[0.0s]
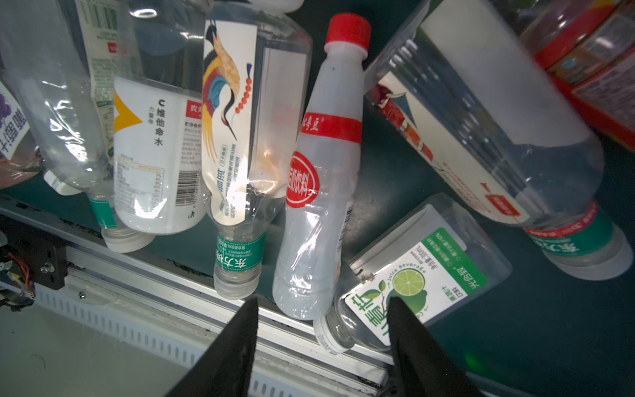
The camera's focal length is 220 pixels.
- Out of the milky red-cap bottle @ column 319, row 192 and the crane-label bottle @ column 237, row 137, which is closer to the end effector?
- The milky red-cap bottle
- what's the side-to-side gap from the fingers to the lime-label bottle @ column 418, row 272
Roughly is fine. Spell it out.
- Right: seventy-five millimetres
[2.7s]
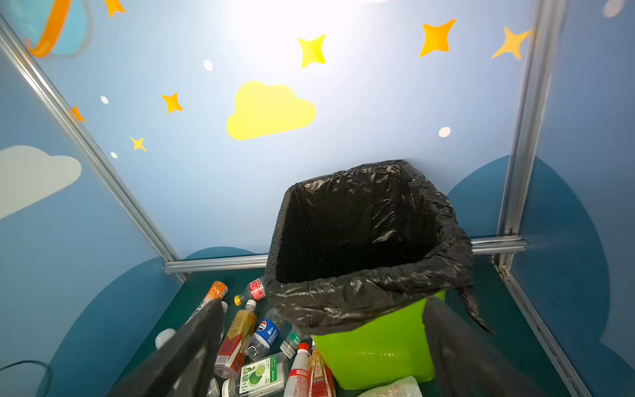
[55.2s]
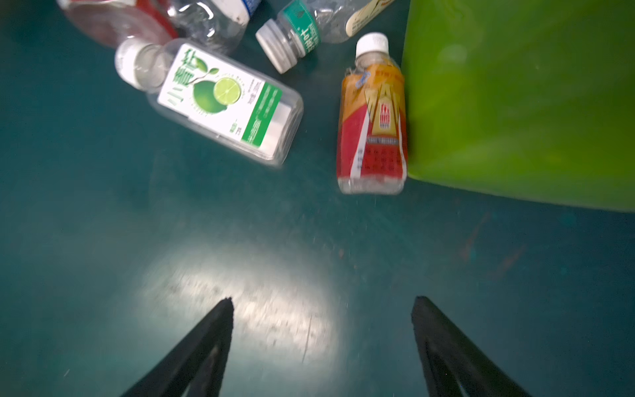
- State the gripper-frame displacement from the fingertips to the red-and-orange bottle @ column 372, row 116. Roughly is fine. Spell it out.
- Right: forty-five millimetres, up: fifty-two millimetres, forward: one hundred twenty-one millimetres
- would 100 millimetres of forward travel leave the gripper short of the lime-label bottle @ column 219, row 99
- Yes
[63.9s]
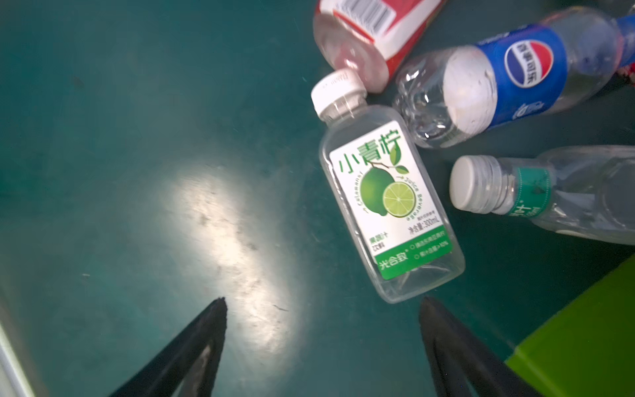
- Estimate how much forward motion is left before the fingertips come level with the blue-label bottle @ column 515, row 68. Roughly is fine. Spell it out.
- Eighty-four millimetres
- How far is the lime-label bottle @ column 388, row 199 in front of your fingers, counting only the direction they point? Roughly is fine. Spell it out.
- Seventy millimetres
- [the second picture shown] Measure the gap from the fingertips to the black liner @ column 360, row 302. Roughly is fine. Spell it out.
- Two hundred thirty millimetres
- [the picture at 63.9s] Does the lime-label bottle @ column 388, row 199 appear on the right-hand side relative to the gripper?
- Yes
